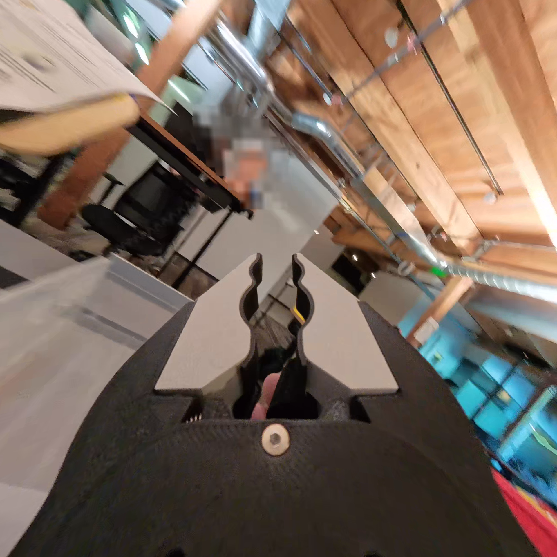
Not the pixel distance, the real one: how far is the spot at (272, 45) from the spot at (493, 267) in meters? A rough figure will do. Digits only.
4.2
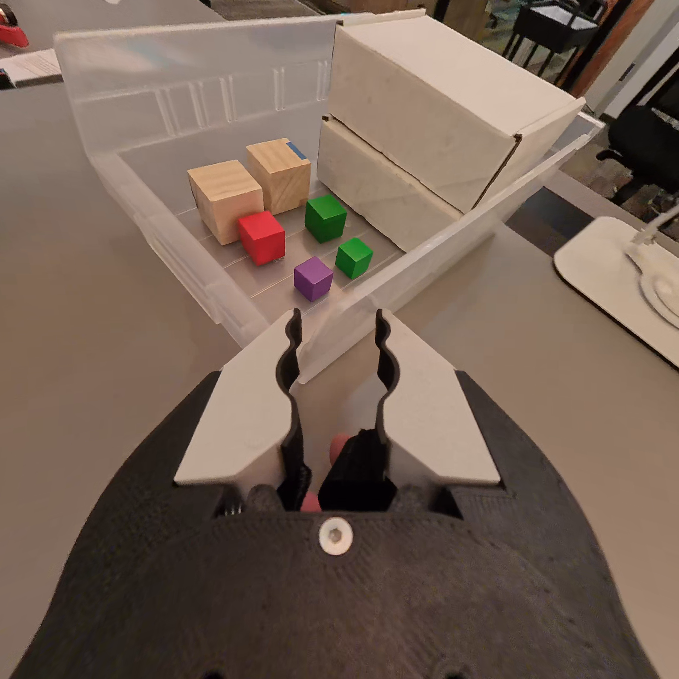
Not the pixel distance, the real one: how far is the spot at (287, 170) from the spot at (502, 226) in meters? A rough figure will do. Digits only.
0.2
